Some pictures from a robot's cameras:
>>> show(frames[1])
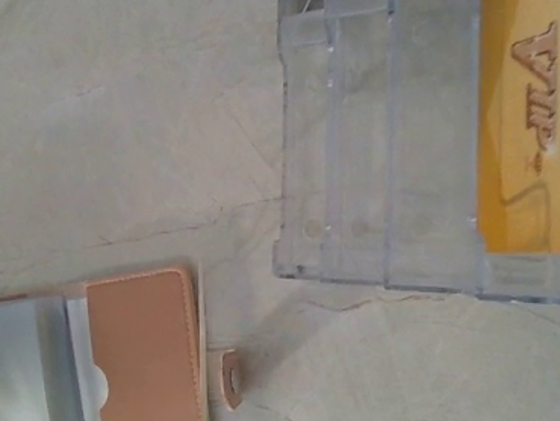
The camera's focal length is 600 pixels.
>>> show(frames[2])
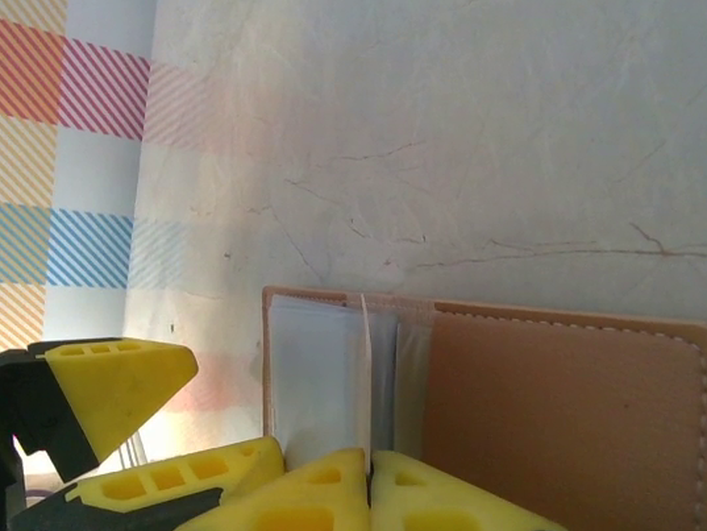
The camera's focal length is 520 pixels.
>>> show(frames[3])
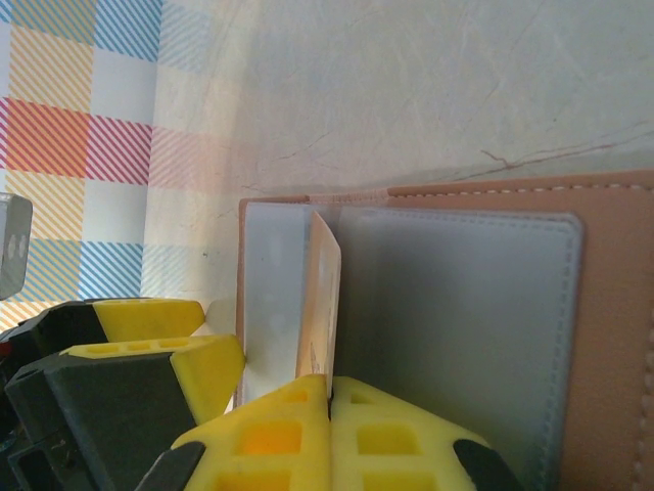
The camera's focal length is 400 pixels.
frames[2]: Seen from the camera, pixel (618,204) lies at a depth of 0.089 m.
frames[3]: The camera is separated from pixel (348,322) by 0.118 m.
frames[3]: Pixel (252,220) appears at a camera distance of 0.166 m.
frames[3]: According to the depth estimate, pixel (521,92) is 0.076 m from the camera.
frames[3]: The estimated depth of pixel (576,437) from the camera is 0.063 m.
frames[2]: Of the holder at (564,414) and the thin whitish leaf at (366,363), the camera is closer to the holder.
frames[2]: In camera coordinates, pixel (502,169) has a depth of 0.113 m.
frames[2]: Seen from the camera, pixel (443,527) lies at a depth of 0.070 m.
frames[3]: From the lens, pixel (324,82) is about 0.141 m away.
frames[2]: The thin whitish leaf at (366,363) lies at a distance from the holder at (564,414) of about 0.058 m.
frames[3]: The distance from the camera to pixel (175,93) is 0.392 m.
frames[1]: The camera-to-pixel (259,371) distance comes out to 0.258 m.
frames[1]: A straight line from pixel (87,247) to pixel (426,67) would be 0.179 m long.
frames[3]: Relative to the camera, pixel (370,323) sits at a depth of 0.110 m.
